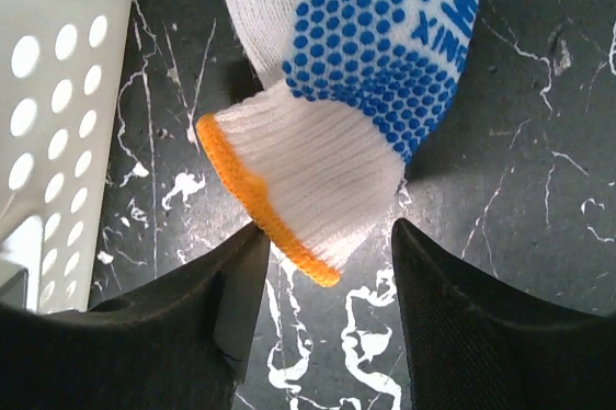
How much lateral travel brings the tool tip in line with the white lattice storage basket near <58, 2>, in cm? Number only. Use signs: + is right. -6.0
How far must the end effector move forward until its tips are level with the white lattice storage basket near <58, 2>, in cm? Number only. 0.8
